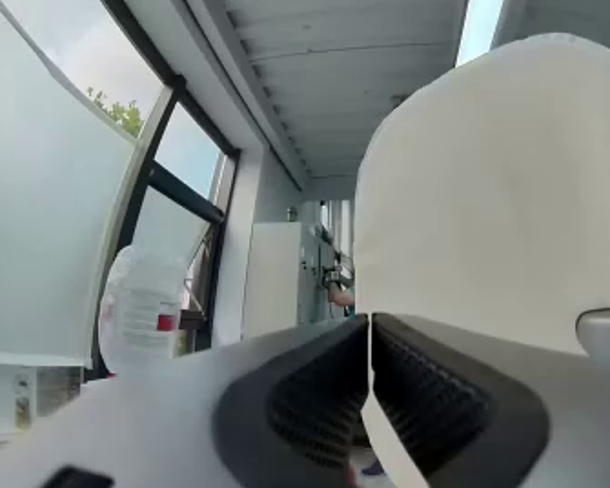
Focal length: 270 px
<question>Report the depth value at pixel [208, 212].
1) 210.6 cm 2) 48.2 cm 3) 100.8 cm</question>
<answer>1</answer>
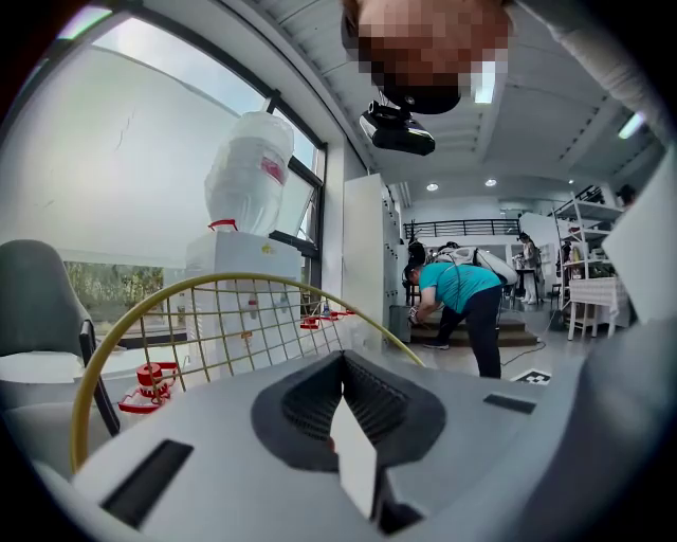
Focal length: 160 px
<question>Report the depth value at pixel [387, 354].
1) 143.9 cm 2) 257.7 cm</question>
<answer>1</answer>
